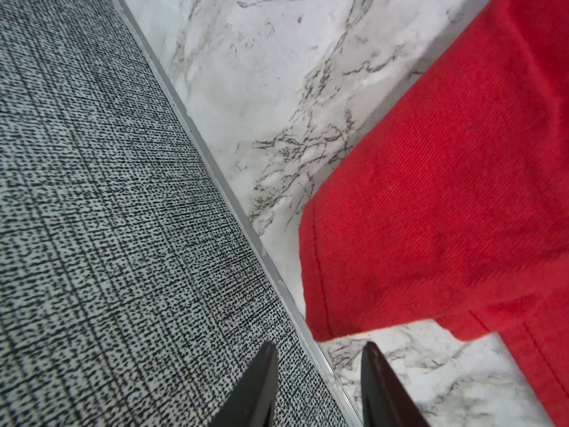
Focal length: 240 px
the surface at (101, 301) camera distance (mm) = 175
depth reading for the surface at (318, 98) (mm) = 148
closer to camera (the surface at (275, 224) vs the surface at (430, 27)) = surface at (430, 27)
